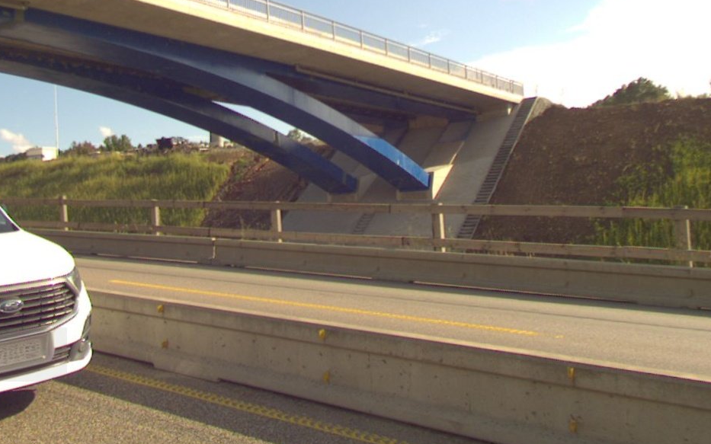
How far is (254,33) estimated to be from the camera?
28.7 m

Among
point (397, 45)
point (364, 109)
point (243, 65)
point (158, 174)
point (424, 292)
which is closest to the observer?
point (424, 292)

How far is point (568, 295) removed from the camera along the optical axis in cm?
1118

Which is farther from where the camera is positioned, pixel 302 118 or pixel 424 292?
pixel 302 118

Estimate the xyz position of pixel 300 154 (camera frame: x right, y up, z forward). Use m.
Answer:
(-3.25, 3.82, 44.62)

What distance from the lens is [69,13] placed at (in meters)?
23.5

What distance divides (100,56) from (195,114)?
32.8 ft

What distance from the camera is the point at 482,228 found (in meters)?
43.4

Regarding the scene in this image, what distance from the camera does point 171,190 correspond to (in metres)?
60.5

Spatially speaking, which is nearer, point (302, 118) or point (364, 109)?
point (302, 118)

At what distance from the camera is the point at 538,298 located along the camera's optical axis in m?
11.1

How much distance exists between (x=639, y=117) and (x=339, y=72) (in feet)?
68.3

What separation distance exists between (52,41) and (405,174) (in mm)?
24495

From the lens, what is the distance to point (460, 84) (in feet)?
149

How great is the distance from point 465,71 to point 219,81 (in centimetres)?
1997

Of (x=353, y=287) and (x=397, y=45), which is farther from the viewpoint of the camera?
(x=397, y=45)

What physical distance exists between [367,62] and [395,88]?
23.7ft

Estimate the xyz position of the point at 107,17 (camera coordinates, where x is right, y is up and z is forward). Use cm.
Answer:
(-832, 673, 2440)

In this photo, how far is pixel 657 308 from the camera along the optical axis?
10.4 metres

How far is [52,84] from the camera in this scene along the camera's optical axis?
31.4 m

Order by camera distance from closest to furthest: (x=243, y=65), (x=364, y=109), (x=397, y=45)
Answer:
(x=243, y=65), (x=397, y=45), (x=364, y=109)

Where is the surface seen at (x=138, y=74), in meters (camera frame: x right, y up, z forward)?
(-9.67, 6.41, 32.69)

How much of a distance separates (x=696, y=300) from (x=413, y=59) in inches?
1261
